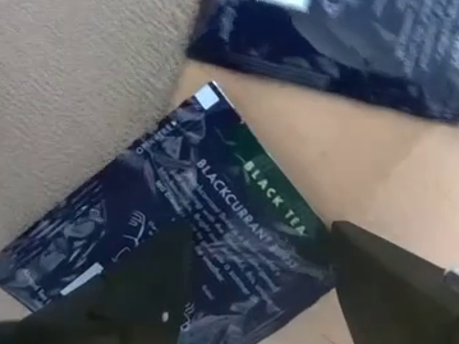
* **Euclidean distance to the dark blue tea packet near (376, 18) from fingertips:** 59 millimetres
